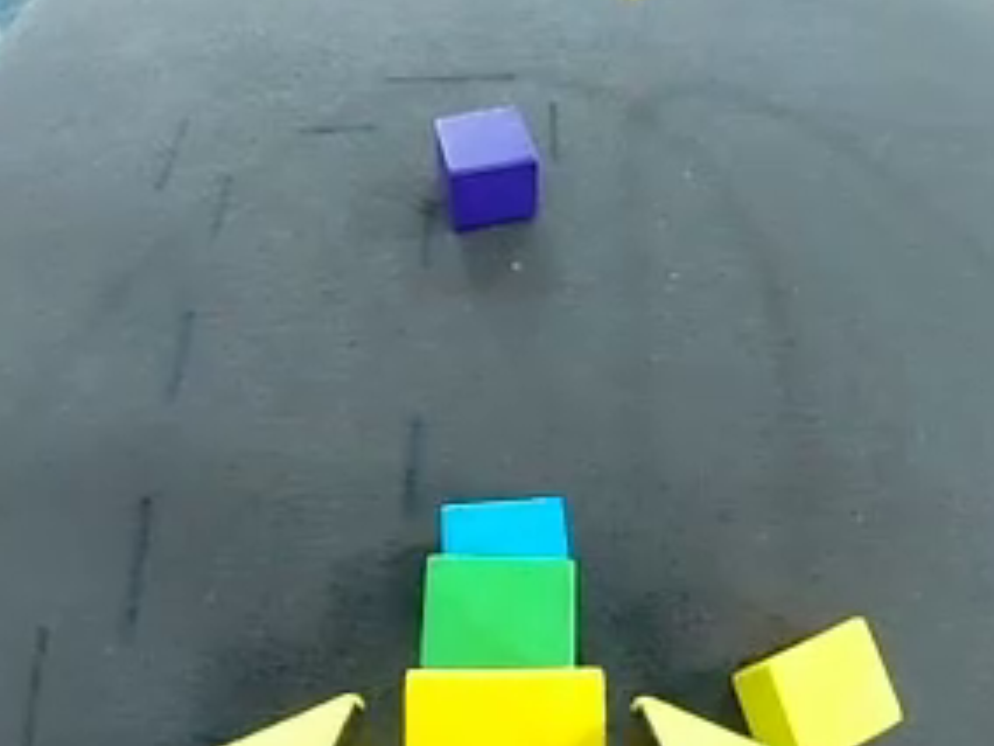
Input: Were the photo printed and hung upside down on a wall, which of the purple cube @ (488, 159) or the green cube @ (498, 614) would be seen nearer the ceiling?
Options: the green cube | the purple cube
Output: the green cube
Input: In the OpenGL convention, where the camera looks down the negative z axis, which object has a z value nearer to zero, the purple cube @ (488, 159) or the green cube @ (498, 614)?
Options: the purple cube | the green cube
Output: the green cube
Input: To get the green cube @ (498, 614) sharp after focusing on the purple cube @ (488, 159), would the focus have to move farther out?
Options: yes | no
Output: no
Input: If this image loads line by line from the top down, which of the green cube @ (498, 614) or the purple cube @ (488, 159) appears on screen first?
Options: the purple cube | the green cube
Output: the purple cube
